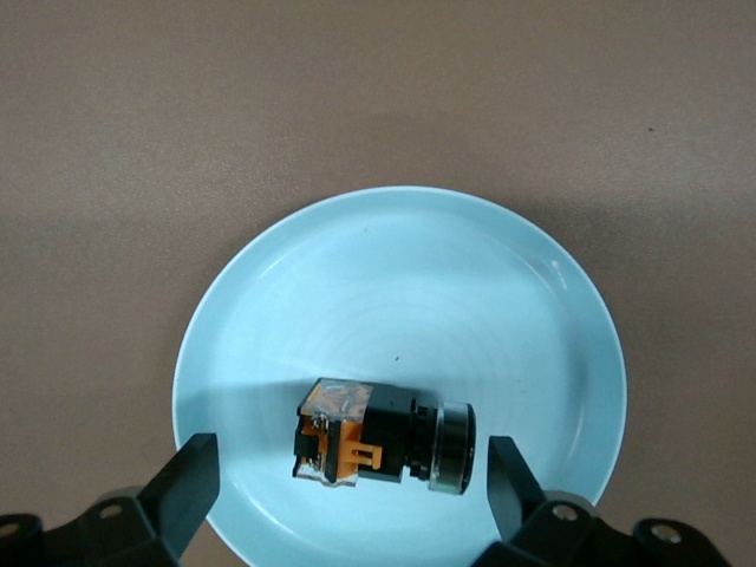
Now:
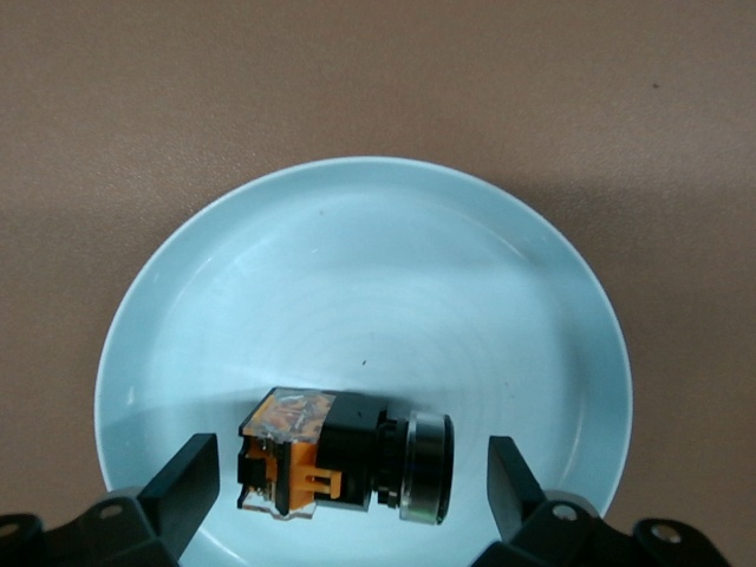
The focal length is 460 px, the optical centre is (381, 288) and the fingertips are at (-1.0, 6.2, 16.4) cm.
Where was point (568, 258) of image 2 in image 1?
[574, 273]
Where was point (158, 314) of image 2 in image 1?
[225, 314]
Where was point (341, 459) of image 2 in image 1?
[382, 436]
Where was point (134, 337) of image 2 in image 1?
[206, 332]
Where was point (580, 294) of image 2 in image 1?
[583, 305]
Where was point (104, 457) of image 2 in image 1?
[178, 431]
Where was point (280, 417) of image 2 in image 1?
[329, 401]
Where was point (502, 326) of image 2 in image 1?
[516, 330]
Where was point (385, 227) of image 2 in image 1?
[418, 243]
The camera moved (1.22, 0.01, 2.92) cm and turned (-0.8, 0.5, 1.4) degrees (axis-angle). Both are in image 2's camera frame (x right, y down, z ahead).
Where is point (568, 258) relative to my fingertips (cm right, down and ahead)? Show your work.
Same point in image 1: (574, 273)
Lens distortion: small
Without the rotation = (574, 273) rotated by (0.8, -0.5, -1.4) degrees = (569, 262)
Shift in y = 262 - 258 = 4 px, too small to triangulate
Estimated depth: about 15.2 cm
Right of the camera = (x - centre x) * depth / focal length = (568 - 381) * 15.2 / 460 = 6.2 cm
Down from the camera = (y - centre y) * depth / focal length = (258 - 288) * 15.2 / 460 = -1.0 cm
From the fingertips = (right, down, depth) - fingertips = (6.2, -1.0, 15.2) - (-1.0, 6.2, 16.4) = (7.2, -7.2, -1.2) cm
Between the fingers? no
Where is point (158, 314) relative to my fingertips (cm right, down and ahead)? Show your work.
Same point in image 1: (225, 314)
Lens distortion: small
Without the rotation = (225, 314) rotated by (0.8, -0.5, -1.4) degrees = (221, 311)
Shift in x = 221 - 158 = 63 px
Pixels from centre = 221 - 381 = -160 px
Depth = (focal length * move right - pixels from centre * move ahead) / shift = (460 * 1.22 - (-160) * 2.92) / 63 = (561.2 - (-467.2)) / 63 = 1028.4 / 63 = 16.3 cm
Right of the camera = (x - centre x) * depth / focal length = (158 - 381) * 16.3 / 460 = -7.9 cm
Down from the camera = (y - centre y) * depth / focal length = (314 - 288) * 16.3 / 460 = 0.9 cm
From the fingertips = (right, down, depth) - fingertips = (-7.9, 0.9, 16.3) - (-1.0, 6.2, 16.4) = (-6.9, -5.3, -0.1) cm
Between the fingers? no
